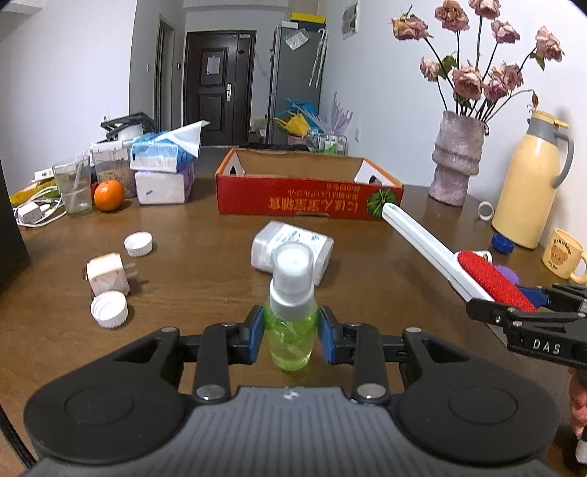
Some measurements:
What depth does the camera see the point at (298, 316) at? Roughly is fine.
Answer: roughly 5 inches
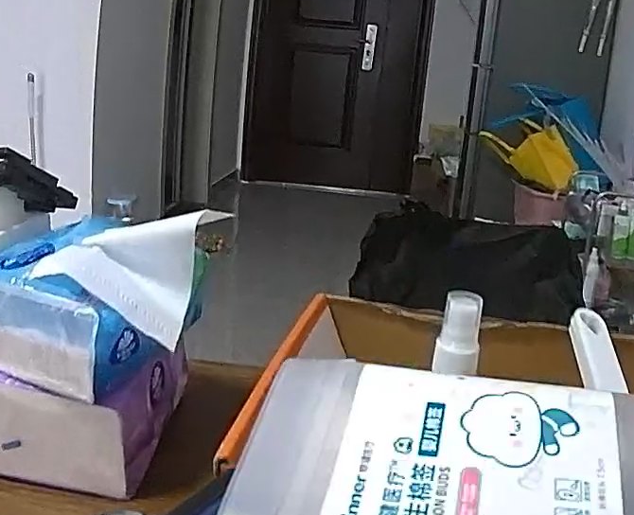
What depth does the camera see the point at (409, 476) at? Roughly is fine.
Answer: roughly 5 inches
